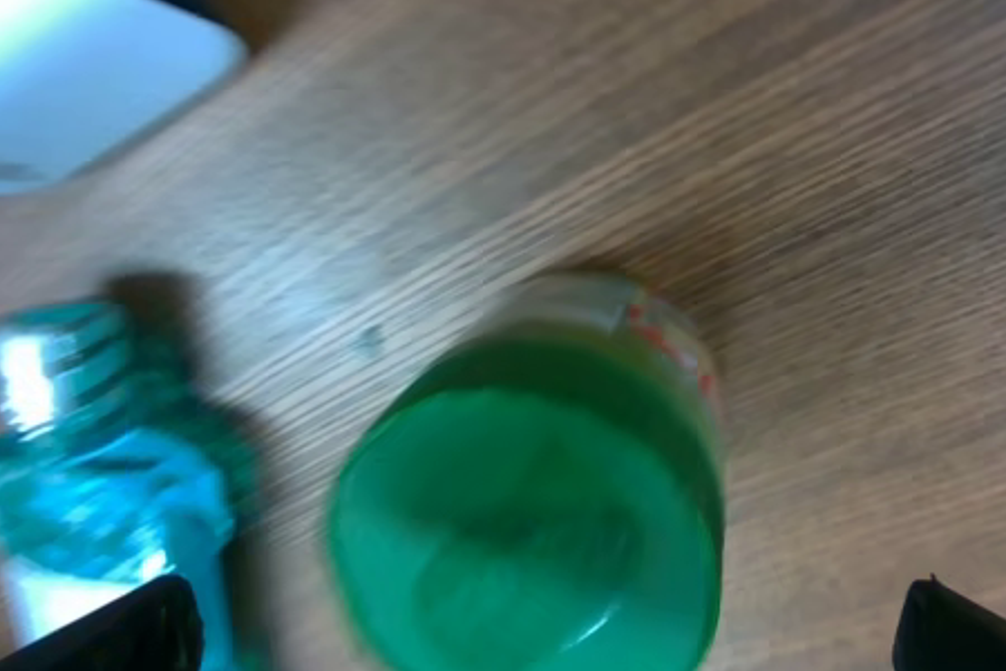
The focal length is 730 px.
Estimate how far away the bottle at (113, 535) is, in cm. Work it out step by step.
Real span: about 7.0 cm
Edge pixels: (0, 561), (229, 510)
Apparent span = sqrt((229 - 0)^2 + (561 - 510)^2) = 235 px
Distance = focal length * real span / apparent span = 730 * 7.0 / 235 = 21.7 cm
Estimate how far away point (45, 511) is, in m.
0.202
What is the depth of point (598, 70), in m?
0.168
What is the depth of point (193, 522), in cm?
20.9
